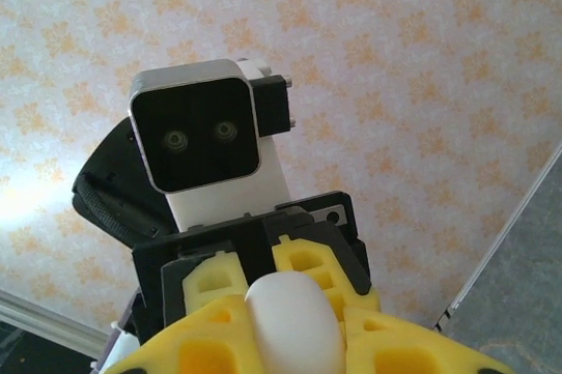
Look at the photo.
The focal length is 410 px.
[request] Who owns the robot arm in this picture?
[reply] I can't tell from the photo who owns the robot arm.
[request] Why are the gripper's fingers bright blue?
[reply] The gripper's fingers are actually yellow, not blue.
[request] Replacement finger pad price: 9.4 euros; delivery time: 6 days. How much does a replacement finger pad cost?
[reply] 9.4 euros
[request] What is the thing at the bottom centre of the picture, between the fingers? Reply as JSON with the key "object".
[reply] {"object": "smooth, rounded white object"}
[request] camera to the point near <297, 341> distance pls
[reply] The distance from the camera to the point near <297, 341> is 72 mm.
